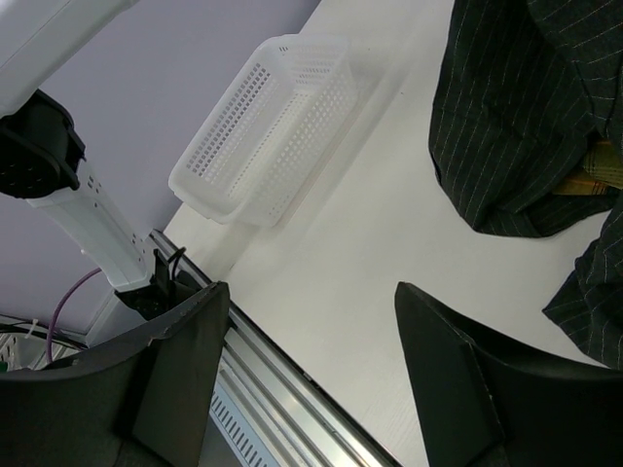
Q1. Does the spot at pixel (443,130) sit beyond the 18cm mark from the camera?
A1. Yes

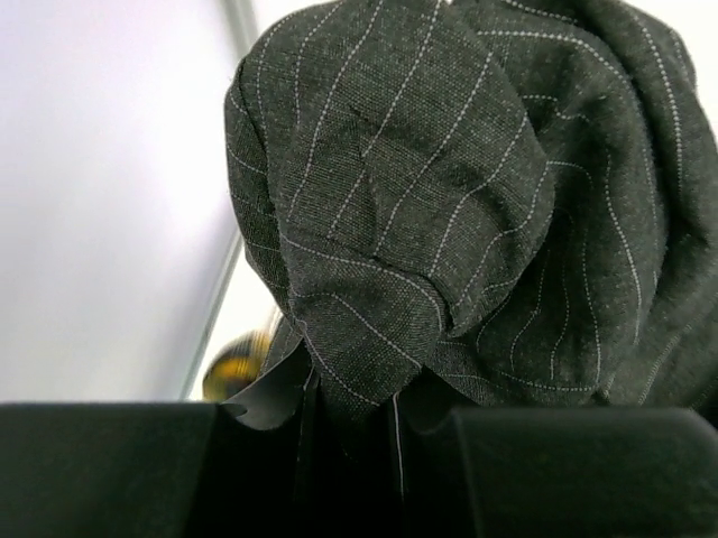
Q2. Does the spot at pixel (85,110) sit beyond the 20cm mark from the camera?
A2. Yes

